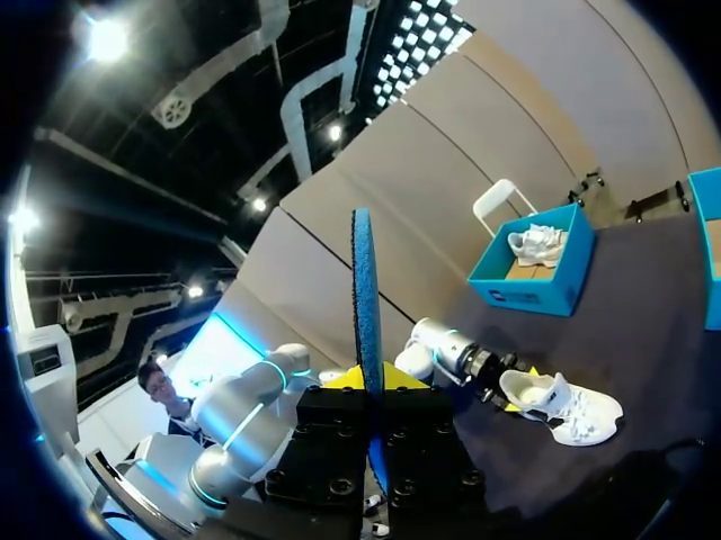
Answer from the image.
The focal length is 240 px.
> i need the depth for the spot at pixel 206,195
(Unit: feet) Format: JSON
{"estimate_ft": 12.7}
> the depth at the spot at pixel 487,150? (Unit: feet) Format: JSON
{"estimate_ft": 5.7}
> How far is the spot at pixel 402,344 from where the picture was taken? (Unit: feet) Format: JSON
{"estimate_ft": 5.9}
> Which one is closer up, the spot at pixel 347,190 or the spot at pixel 334,91? Format: JSON
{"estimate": "spot at pixel 347,190"}
> What's the length of the vector from the spot at pixel 402,108 to the spot at pixel 206,195? (Unit: feet) Format: JSON
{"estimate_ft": 14.4}
> Find the depth of the spot at pixel 258,279. (Unit: feet) Format: JSON
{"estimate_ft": 5.9}
